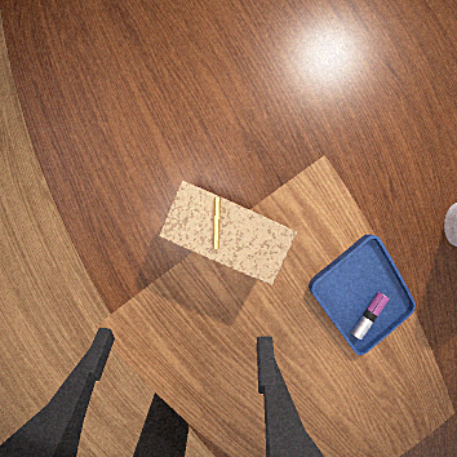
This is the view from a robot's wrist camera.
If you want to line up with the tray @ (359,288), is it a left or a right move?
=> right
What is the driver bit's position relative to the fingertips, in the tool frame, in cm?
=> 0.9 centimeters to the right, 0.4 centimeters up, 9.8 centimeters forward
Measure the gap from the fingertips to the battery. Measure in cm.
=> 21.0 centimeters
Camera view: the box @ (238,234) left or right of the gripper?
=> right
